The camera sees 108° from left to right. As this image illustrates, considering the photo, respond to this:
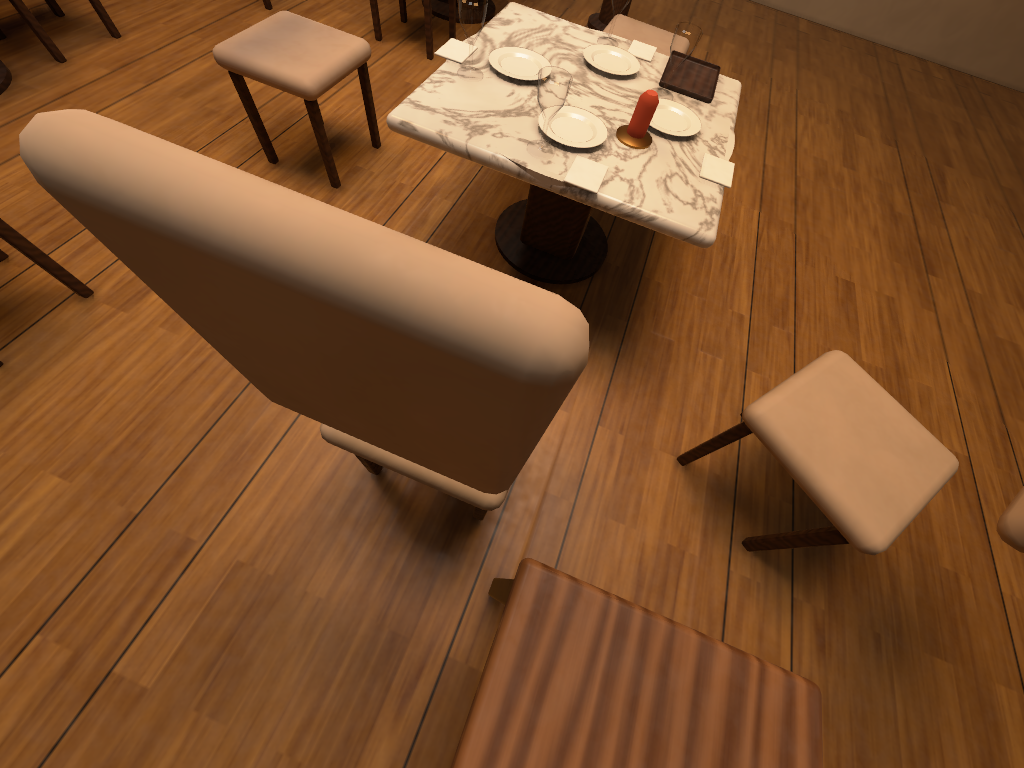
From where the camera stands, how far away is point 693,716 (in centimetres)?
58.9

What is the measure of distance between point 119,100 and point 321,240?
3.328m

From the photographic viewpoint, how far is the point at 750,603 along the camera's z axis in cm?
142.9

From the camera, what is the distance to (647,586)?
1.408m

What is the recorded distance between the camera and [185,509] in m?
1.321

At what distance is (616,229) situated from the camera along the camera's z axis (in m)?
2.300

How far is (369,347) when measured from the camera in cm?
33.9

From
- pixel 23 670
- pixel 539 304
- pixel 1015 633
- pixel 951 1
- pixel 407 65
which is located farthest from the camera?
pixel 951 1

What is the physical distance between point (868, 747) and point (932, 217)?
3.556 meters

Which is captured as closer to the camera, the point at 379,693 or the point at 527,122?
the point at 379,693

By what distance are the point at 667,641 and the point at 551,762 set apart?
0.823 feet

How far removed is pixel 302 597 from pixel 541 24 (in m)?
2.579

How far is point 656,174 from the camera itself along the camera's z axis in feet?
4.346

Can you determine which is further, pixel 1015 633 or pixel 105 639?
pixel 1015 633

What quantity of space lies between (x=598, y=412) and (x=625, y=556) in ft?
1.968

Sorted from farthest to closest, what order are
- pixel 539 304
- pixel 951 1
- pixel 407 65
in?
pixel 951 1
pixel 407 65
pixel 539 304

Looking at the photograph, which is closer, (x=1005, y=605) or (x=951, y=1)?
(x=1005, y=605)

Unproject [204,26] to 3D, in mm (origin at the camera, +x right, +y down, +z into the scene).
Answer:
(-2218, -2579, 2702)

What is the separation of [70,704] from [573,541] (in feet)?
5.154

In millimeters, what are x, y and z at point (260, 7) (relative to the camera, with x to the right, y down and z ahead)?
(-1964, -2940, 2924)

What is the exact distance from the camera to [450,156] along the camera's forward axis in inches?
94.70

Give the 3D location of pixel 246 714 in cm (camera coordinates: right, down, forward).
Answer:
(-78.3, 97.5, 110.5)

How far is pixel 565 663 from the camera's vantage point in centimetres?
59.8
